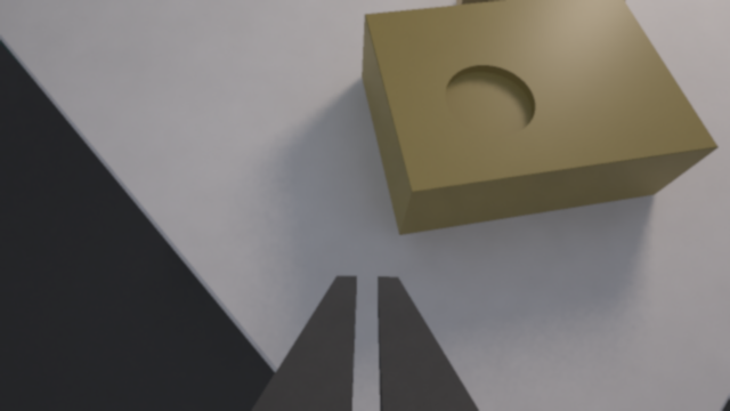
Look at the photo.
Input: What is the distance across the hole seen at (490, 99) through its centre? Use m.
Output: 0.047m
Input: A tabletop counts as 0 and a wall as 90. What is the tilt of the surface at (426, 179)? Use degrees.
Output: 0 deg
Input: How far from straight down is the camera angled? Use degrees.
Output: 27 deg
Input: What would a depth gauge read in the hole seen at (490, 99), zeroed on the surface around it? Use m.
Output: 0.005m
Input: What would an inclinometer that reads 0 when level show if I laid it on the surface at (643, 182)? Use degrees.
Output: 90 deg
